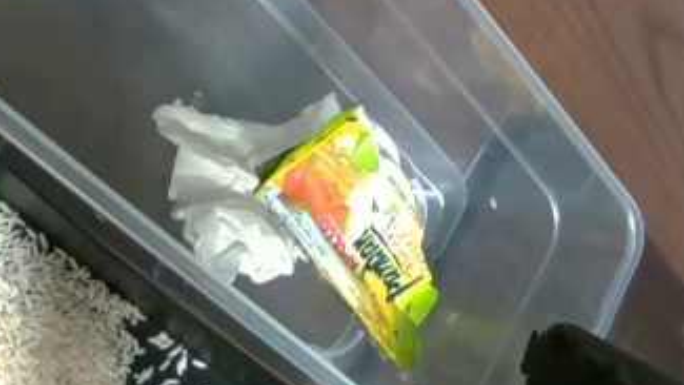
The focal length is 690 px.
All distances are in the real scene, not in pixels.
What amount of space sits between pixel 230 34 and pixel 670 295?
37.2 cm

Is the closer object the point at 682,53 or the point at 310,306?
the point at 310,306

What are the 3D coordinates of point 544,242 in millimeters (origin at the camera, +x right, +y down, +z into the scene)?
(86, 21, 325)

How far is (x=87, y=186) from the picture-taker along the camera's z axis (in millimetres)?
253

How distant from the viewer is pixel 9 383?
9.94 inches

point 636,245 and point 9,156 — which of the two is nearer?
point 9,156

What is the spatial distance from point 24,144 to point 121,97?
4.5 cm

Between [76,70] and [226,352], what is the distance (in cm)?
14.0

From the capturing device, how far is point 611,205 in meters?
0.300

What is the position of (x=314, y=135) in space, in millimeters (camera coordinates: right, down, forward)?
(-11, -22, 264)

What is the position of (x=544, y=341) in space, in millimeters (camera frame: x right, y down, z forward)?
(27, 20, 102)

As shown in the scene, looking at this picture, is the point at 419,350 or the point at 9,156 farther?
the point at 419,350

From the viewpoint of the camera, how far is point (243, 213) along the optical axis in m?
0.262

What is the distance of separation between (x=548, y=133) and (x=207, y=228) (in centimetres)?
13.7

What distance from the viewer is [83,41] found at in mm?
255

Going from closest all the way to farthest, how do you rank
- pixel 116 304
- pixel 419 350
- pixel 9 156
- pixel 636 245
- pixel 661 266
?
pixel 9 156
pixel 116 304
pixel 636 245
pixel 419 350
pixel 661 266

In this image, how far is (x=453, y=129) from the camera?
35.5cm

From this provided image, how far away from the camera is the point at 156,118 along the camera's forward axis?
0.269m

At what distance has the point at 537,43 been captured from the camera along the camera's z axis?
42.3 centimetres

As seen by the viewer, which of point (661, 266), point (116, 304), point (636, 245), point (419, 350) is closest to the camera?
point (116, 304)

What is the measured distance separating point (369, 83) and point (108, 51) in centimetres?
12.9

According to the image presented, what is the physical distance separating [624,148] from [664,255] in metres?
0.086

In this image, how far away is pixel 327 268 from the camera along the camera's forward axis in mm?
294
